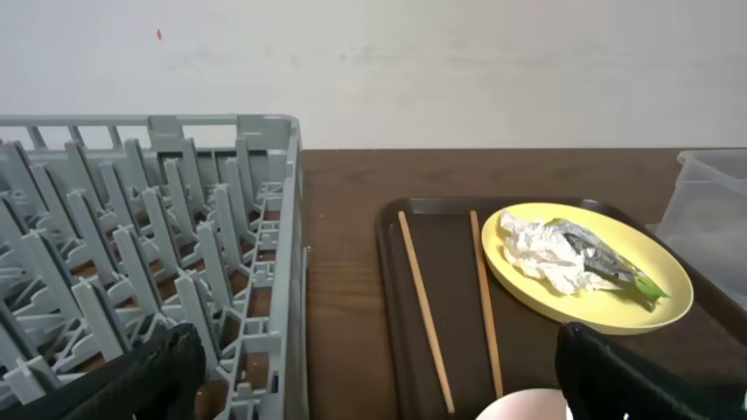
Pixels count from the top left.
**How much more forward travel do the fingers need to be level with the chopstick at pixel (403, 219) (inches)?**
12.3 inches

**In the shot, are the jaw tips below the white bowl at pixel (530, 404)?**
no

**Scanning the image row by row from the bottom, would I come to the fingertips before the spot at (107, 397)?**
no

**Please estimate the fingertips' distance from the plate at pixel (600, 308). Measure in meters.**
0.308 meters

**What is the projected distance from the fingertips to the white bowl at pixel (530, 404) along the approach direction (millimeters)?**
70 millimeters

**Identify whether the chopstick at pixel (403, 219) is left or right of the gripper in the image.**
right

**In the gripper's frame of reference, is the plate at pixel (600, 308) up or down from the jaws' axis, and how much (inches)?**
down 5.8 inches

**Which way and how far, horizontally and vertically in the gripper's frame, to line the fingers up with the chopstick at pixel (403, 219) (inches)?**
right 1.2 inches; down 5.0 inches

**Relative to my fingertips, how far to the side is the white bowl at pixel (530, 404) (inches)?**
right 3.4 inches

